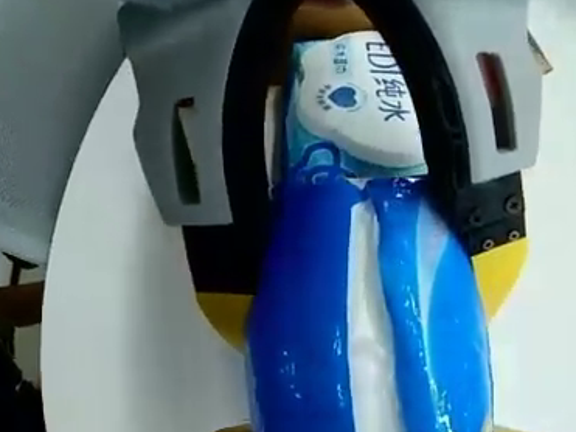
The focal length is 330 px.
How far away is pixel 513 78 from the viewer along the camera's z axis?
6.0 cm

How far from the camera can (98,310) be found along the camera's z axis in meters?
0.192

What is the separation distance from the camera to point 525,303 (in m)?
0.159

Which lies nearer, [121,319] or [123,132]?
[121,319]

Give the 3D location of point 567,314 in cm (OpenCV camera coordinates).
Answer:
(18.3, 6.0, 15.1)

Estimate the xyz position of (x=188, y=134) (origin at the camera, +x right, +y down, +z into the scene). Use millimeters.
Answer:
(-26, -21, 79)

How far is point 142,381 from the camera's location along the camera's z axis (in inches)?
6.67

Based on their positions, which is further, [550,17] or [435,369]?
[550,17]

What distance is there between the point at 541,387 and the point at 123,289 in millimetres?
277

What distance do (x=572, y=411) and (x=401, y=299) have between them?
19.0 centimetres

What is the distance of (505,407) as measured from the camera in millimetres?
135

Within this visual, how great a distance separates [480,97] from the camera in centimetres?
6.4

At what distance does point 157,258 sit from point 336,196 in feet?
0.499

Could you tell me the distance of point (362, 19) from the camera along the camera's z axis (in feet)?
0.633

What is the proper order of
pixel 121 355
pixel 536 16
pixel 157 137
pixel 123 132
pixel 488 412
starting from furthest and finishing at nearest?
pixel 536 16, pixel 123 132, pixel 121 355, pixel 157 137, pixel 488 412

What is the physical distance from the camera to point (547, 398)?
0.131 meters

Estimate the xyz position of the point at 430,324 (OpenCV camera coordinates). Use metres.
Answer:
(0.033, 0.025, 0.068)

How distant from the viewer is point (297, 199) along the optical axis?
95 millimetres

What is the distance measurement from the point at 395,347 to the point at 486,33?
76 mm

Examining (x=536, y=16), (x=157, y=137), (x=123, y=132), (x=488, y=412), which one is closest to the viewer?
(x=488, y=412)

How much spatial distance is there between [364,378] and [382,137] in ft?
0.352

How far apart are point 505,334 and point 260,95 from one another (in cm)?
18.4
